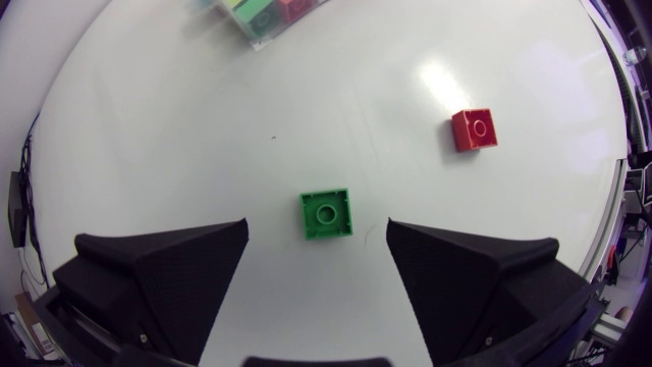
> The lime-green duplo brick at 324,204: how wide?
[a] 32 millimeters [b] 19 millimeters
a
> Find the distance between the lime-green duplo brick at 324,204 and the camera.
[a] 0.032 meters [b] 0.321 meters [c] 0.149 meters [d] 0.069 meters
c
